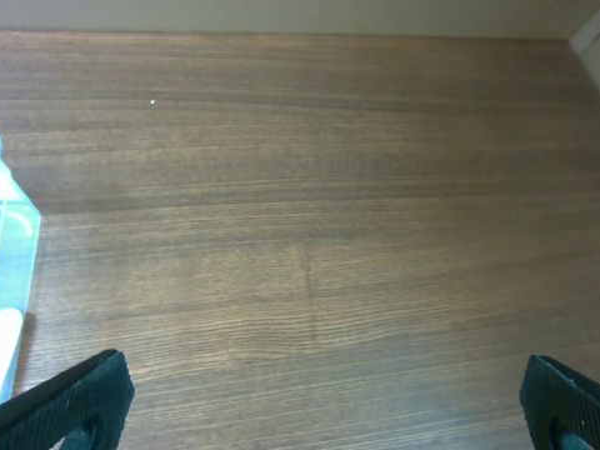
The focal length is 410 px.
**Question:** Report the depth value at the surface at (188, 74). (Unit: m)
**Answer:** It's roughly 0.460 metres from the lens.

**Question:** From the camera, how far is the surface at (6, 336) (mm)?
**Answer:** 309 millimetres or so.

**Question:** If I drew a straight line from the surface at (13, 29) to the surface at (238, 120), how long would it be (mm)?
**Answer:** 260 millimetres

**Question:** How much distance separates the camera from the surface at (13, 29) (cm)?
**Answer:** Looks like 45.0 centimetres.

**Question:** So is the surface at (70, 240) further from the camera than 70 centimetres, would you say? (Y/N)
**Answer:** N

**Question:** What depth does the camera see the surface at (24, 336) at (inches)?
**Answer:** 12.6 inches from the camera.

